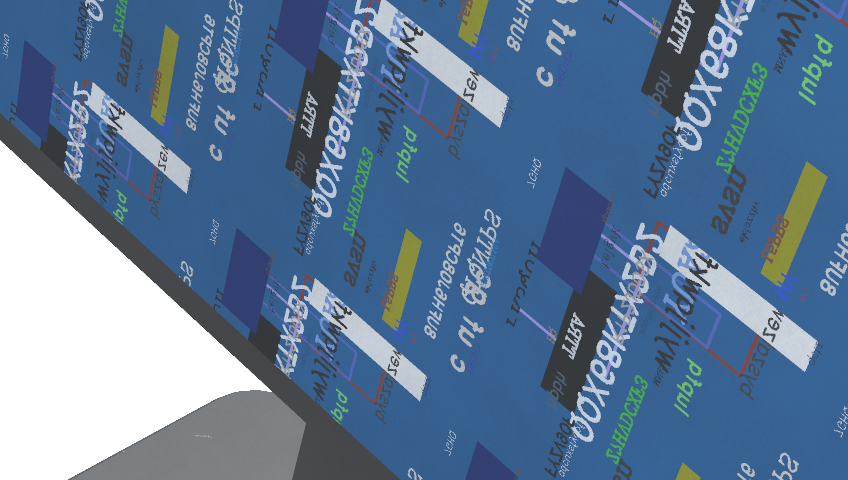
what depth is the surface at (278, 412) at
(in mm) 831
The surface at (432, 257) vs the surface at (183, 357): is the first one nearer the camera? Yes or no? yes
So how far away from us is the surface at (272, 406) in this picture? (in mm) 832
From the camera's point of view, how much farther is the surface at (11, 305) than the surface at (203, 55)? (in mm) 206
